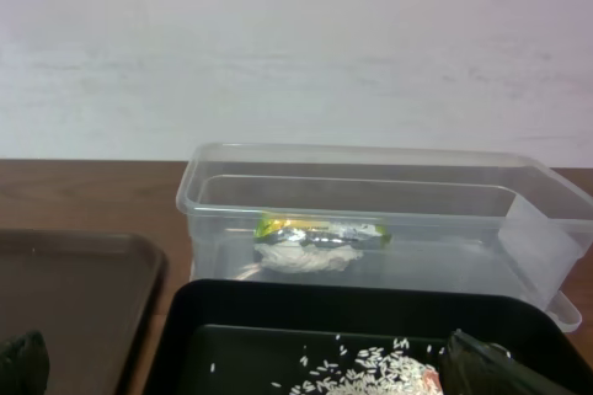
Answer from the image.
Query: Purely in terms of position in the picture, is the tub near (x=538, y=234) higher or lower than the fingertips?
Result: higher
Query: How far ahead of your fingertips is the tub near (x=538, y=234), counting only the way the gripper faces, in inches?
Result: 7.2 inches
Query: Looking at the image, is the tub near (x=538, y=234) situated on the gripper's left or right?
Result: right
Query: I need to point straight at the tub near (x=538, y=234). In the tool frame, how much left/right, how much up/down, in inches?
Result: 8.4 inches to the right, 2.2 inches down
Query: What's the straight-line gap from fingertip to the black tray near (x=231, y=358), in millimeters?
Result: 216 millimeters
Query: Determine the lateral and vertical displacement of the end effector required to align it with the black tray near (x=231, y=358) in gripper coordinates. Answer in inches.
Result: 0.2 inches to the left, 5.8 inches down
